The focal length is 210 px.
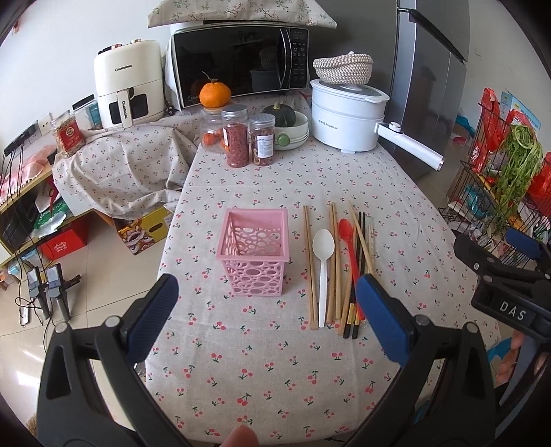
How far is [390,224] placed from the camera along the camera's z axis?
0.365 m

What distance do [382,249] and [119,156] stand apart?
717 mm

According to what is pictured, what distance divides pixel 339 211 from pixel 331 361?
27.5 centimetres

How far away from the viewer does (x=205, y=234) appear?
0.362 m

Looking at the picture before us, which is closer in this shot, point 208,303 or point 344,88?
point 208,303

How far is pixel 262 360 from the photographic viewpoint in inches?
8.41

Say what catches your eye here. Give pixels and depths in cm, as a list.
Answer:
- tablecloth (276, 378): 19.5 cm
- air fryer (129, 83): 42.9 cm

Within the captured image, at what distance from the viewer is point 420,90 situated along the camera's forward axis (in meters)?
0.491

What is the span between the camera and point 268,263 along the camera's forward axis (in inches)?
8.56

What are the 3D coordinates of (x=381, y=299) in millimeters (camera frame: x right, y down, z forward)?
(53, 38, 81)

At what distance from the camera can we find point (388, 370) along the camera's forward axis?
18.1cm

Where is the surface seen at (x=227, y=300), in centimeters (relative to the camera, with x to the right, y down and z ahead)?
(-5.3, 11.6, 27.5)

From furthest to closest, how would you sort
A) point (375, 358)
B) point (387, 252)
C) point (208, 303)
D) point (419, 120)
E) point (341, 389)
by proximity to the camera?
1. point (419, 120)
2. point (387, 252)
3. point (208, 303)
4. point (375, 358)
5. point (341, 389)

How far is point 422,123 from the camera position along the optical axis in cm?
61.9

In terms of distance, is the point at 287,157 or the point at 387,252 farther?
the point at 287,157

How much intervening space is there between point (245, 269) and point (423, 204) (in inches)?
17.41

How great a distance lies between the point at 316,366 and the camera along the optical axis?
203mm

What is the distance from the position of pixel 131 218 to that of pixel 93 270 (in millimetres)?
312
